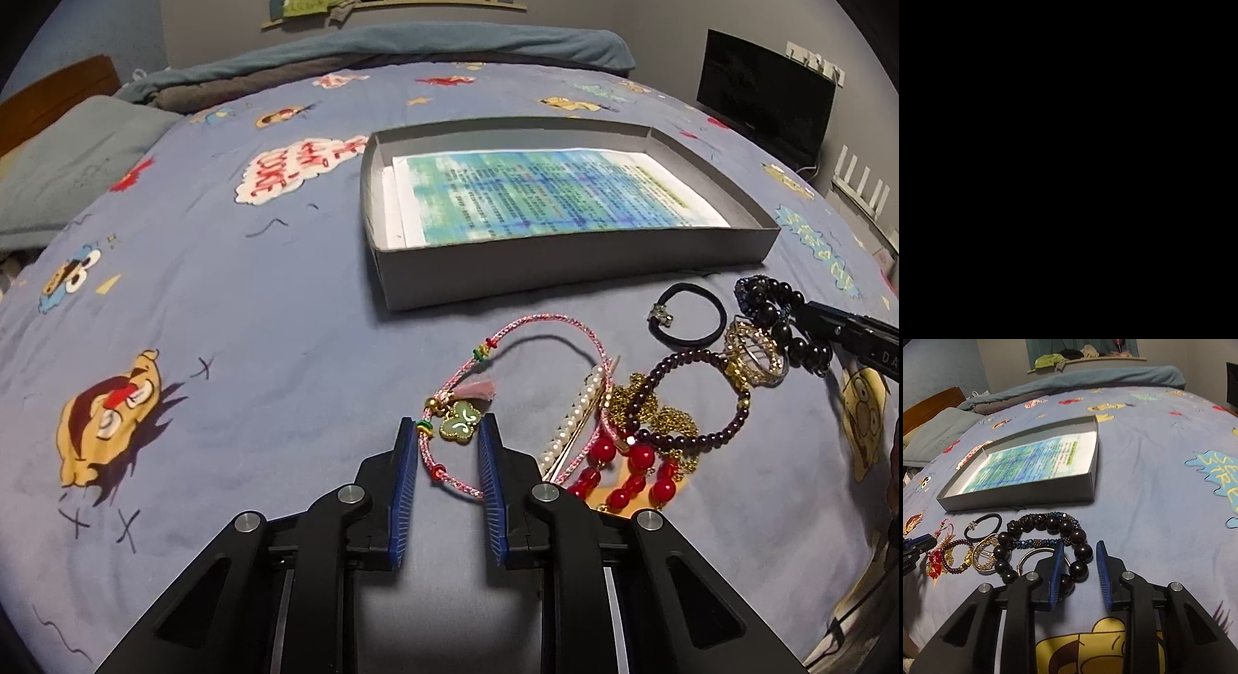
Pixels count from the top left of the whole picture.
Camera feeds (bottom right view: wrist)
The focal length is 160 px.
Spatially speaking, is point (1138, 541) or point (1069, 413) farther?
point (1069, 413)

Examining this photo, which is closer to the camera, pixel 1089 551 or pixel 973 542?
pixel 1089 551

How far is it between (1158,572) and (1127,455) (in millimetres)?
164

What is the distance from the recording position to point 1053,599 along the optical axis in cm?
6.4

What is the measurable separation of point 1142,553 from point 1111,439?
0.680ft

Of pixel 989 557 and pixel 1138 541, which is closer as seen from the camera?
pixel 1138 541

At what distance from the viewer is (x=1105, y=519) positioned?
0.144m

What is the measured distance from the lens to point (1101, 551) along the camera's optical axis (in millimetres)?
103

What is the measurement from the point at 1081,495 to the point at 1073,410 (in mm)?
446

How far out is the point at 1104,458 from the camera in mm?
212

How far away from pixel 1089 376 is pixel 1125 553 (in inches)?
45.86

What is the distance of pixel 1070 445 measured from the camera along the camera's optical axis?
265 mm

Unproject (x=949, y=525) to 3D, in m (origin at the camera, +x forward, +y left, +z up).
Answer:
(0.208, 0.204, -0.031)

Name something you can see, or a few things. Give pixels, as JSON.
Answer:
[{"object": "big dark wooden bead bracelet", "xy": [1052, 544]}]

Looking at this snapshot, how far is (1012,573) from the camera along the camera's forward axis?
0.372ft

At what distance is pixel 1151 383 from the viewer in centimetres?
70.7

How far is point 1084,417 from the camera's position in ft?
0.876

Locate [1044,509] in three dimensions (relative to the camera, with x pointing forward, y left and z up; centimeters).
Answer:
(17.2, 2.9, -0.3)
